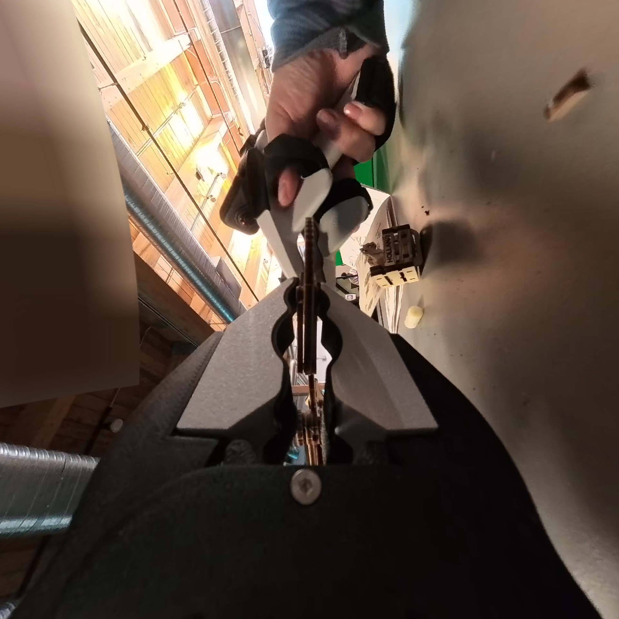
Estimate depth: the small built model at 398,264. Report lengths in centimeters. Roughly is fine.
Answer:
17 centimeters
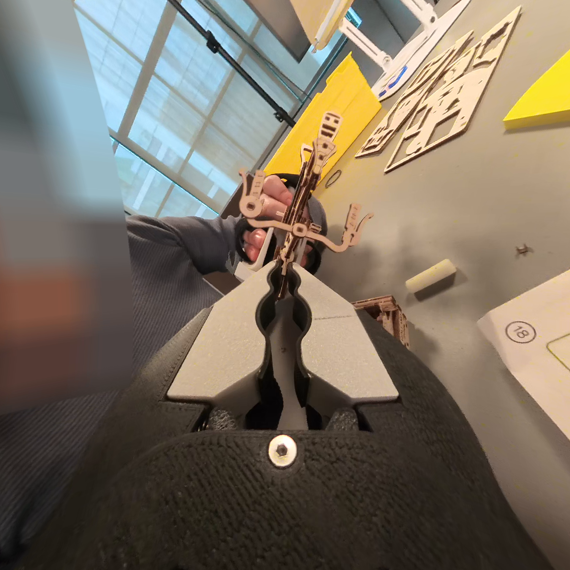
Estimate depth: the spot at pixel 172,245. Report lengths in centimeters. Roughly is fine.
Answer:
38 centimeters
